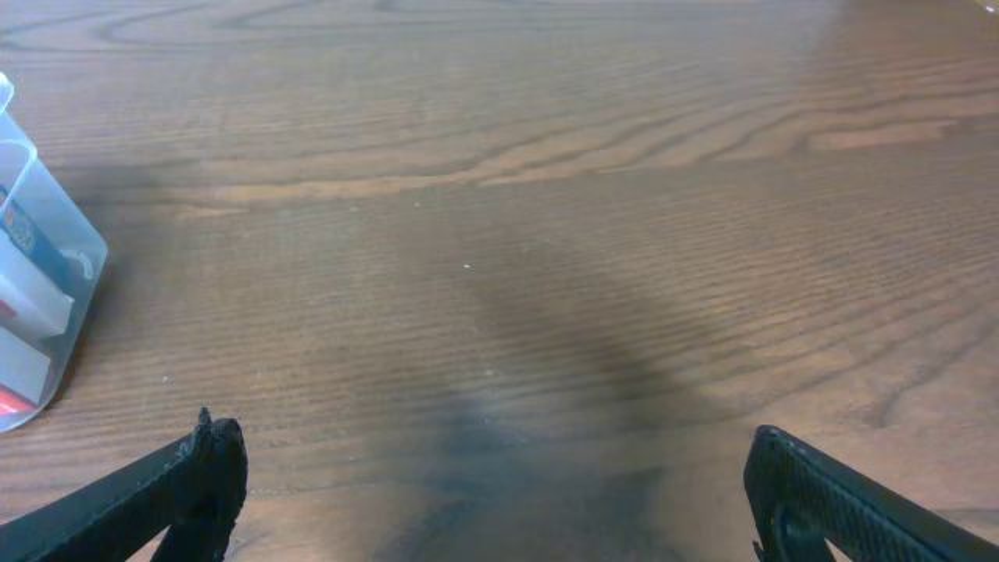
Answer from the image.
the container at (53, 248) lateral displacement from the gripper axis: 208 millimeters left.
the container depth from viewpoint: 235 millimeters.
